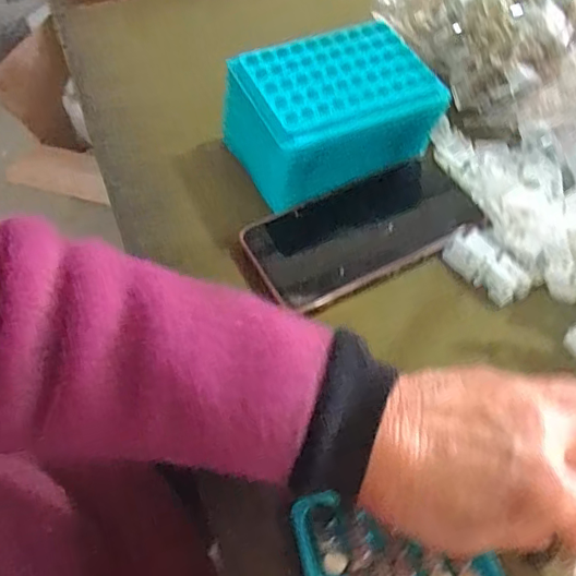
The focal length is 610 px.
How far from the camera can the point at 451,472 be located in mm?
242

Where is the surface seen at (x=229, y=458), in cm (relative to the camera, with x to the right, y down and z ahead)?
(-2.6, 7.6, 27.4)

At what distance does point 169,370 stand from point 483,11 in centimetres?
37.4

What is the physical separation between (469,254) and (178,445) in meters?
0.236

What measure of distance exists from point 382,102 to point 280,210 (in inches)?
3.94

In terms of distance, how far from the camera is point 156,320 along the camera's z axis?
0.259 m

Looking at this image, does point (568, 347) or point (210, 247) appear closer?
point (568, 347)

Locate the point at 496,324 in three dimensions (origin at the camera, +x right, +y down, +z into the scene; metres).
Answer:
(0.138, 0.024, 0.395)

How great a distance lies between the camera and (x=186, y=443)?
0.890ft

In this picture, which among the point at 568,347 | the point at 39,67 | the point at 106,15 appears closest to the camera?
the point at 568,347

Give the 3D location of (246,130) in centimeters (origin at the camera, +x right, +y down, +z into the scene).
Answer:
(-2.9, -11.0, 42.5)

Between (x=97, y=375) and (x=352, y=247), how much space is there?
0.280 meters

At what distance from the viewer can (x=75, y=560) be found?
416 mm

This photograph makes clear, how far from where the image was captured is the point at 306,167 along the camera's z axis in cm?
40.1

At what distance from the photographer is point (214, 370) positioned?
254 millimetres

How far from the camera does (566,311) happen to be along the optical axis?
1.319ft

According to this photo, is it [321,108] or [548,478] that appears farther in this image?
[321,108]

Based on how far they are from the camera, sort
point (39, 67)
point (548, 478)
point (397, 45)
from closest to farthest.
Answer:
point (548, 478), point (397, 45), point (39, 67)

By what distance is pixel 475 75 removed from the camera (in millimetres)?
463

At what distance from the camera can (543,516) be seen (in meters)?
0.243

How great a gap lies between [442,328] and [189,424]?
196 mm

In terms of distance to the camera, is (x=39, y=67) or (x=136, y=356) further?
(x=39, y=67)

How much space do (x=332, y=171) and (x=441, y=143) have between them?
0.100 m
